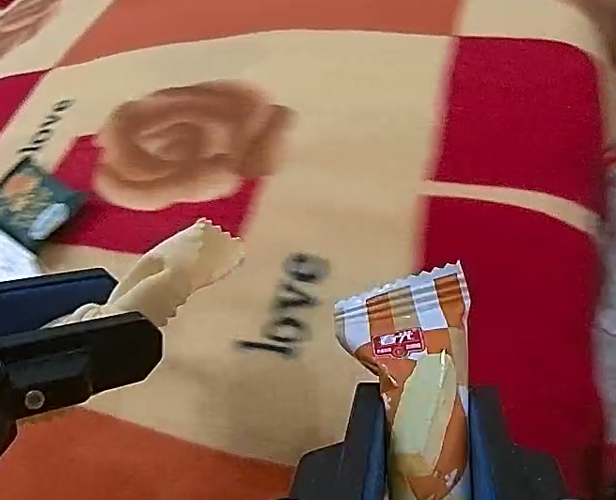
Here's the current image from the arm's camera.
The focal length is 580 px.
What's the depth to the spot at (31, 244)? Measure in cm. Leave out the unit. 29.0
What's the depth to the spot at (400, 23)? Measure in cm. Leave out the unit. 34.3
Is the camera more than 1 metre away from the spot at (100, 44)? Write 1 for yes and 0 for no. 0
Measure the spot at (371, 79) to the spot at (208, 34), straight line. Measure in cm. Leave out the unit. 15.2
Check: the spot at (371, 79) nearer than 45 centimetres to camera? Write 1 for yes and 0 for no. 1
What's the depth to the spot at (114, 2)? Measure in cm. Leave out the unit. 50.0
